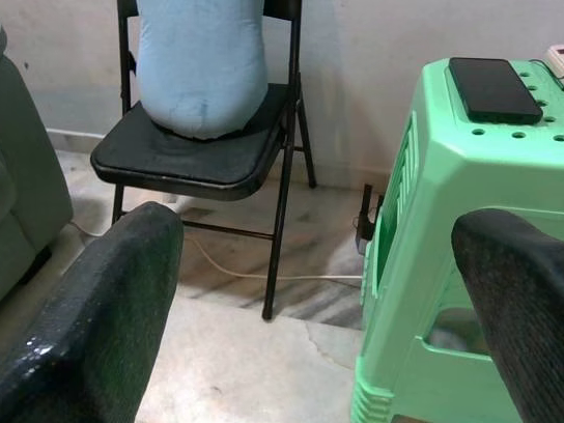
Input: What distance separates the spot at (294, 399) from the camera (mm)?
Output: It's 836 millimetres away.
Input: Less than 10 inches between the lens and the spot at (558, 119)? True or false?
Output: False
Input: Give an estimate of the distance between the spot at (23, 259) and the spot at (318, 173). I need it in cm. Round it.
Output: I'd say 80 centimetres.
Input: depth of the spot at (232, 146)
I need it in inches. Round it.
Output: Around 34 inches.
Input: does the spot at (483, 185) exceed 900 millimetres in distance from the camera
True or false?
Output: False
